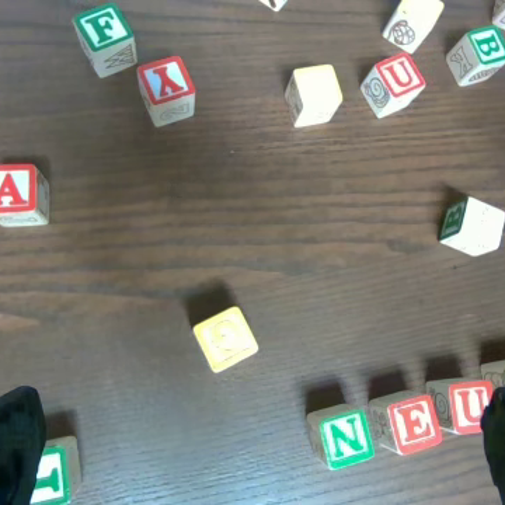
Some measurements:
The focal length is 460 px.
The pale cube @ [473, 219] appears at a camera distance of 31.4 centimetres.
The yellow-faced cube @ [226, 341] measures 3.0 centimetres across.
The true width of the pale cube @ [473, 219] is 3.8 centimetres.
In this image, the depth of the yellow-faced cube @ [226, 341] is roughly 27.0 centimetres.
